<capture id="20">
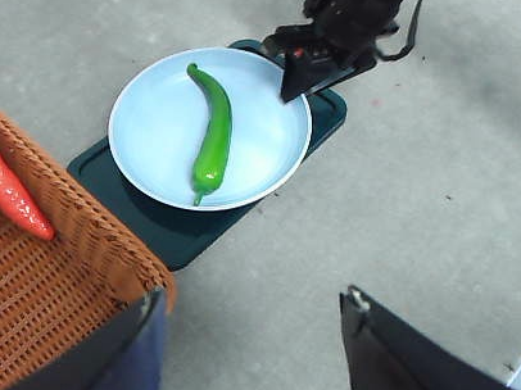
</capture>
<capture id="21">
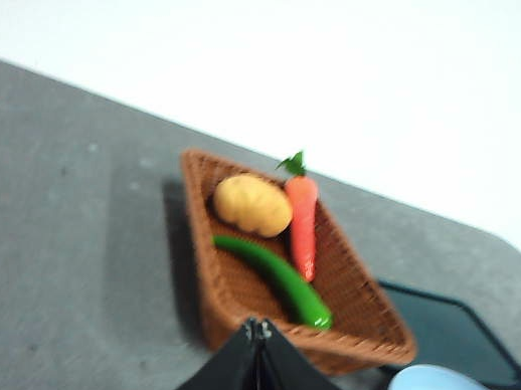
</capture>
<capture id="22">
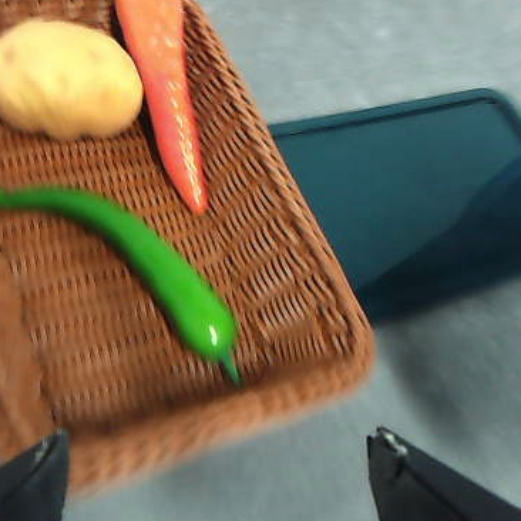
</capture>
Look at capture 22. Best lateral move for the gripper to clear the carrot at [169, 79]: right.
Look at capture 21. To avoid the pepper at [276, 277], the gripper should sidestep left.
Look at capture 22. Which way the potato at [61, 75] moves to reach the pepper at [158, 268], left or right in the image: right.
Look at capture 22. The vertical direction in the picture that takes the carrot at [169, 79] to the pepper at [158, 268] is down.
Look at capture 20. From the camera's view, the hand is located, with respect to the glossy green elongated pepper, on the right.
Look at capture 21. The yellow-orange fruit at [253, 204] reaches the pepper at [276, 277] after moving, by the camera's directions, 2.3 cm right, 7.6 cm down and 5.7 cm back.
